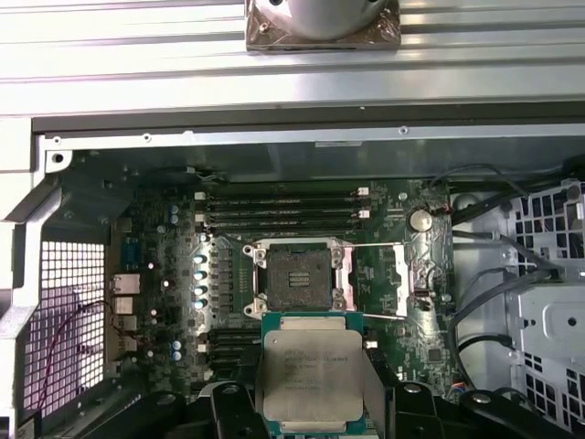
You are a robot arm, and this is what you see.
> Quick one: depth of the cpu cover near [384, 279]?
33.4 cm
> Find the real distance, not the image one, between the cpu cover near [384, 279] and the surface at [292, 389].
19.6 cm
> How far back from the lens is the surface at [134, 33]?
37.8 cm
> Find the depth of the surface at [569, 347].
24.7 cm
> Estimate depth: the surface at [372, 191].
34.0 cm
> How far does the surface at [372, 191] sit from the surface at [569, 347]?
18.8 cm
> How far apart are the surface at [134, 33] and the surface at [255, 342] in real space, point to point?
33.8 cm
> What margin of depth does the surface at [255, 342] have over the surface at [292, 389]?
16.2 cm
